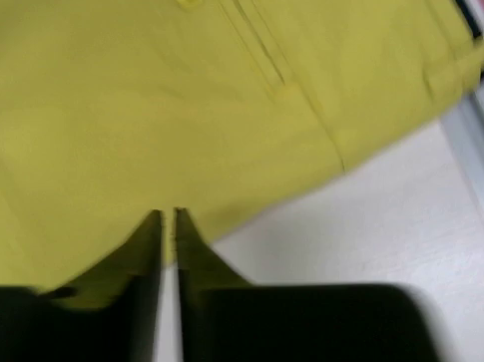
Input: If a pan meant to centre the metal strip located at column 481, row 154 went the right way but far too far, which edge of the view would the metal strip located at column 481, row 154 drift toward, right or left?
Output: left
Input: Pushing it toward the image centre, which direction does the trousers located at column 113, row 104 go: left or right?
Output: right
Input: Rotate the picture 90 degrees clockwise: which edge, top or bottom, is the metal strip located at column 481, row 154 now closer to?
Output: bottom
